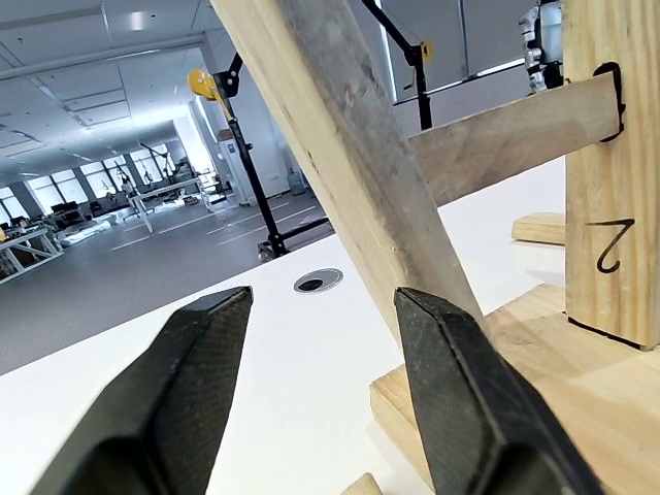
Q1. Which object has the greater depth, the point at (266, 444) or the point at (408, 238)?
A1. the point at (266, 444)

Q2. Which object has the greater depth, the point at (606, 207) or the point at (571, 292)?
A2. the point at (571, 292)

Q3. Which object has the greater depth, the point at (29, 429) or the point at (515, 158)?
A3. the point at (29, 429)

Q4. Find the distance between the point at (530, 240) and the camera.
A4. approx. 30.9 centimetres

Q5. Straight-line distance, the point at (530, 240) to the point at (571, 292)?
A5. approx. 17.5 centimetres

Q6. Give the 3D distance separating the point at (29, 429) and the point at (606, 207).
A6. approx. 41.4 centimetres

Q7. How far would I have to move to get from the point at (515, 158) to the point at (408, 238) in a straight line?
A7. approx. 5.5 centimetres

